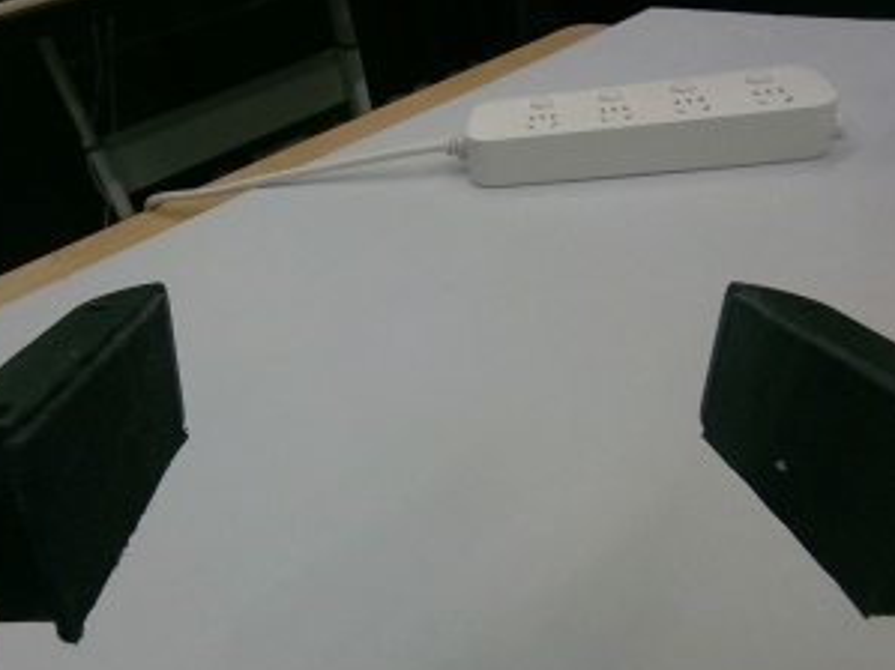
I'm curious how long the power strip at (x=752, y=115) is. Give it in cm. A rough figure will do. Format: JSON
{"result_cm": 20}
